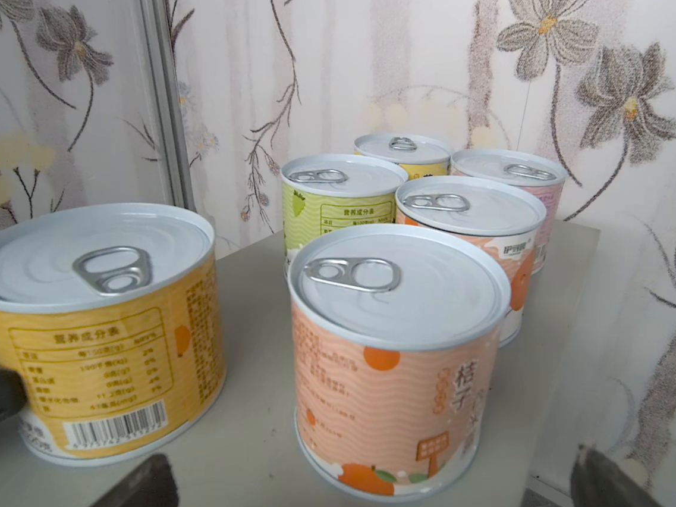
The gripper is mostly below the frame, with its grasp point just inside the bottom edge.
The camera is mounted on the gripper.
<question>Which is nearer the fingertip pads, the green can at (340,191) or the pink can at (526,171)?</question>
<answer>The green can sits closer.</answer>
